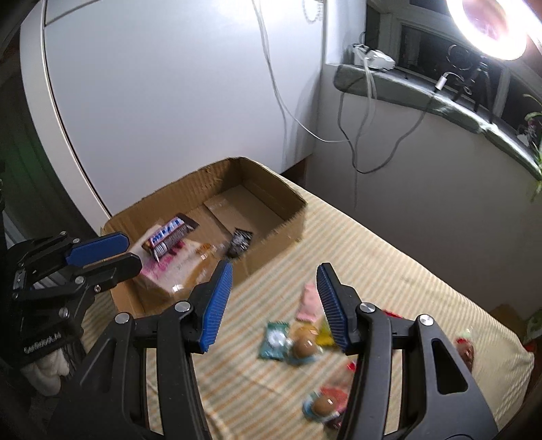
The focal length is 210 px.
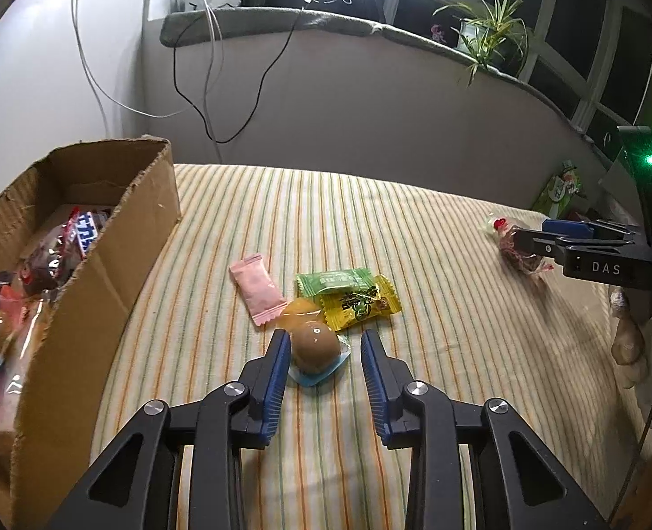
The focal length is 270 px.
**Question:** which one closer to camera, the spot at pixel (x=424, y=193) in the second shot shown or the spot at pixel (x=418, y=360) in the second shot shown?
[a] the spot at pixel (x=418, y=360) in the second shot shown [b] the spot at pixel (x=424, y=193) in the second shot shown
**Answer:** a

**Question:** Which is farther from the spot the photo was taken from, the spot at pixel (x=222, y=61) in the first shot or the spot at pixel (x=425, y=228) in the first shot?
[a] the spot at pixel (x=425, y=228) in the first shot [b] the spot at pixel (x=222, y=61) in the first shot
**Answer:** a

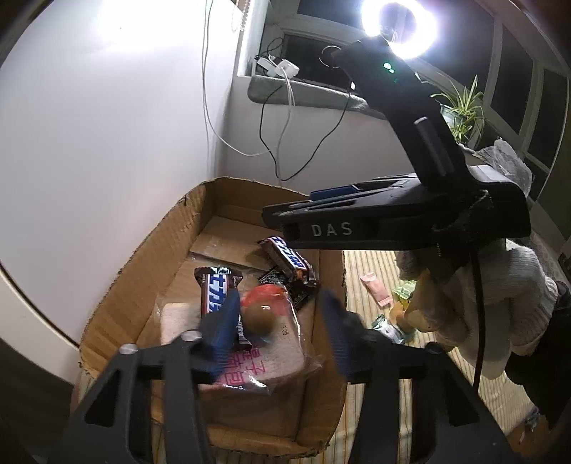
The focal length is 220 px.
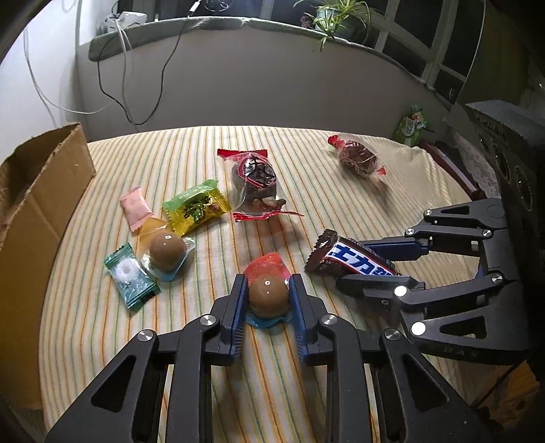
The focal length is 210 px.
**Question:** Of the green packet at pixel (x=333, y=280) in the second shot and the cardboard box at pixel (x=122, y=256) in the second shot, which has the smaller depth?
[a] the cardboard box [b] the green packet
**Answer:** a

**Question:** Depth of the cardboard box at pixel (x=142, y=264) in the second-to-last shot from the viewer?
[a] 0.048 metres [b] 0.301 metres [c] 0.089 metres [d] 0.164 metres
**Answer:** d

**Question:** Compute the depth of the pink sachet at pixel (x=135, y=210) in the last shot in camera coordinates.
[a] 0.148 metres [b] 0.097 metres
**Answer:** a

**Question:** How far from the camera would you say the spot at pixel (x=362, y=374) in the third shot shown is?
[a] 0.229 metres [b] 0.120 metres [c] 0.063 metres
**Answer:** c

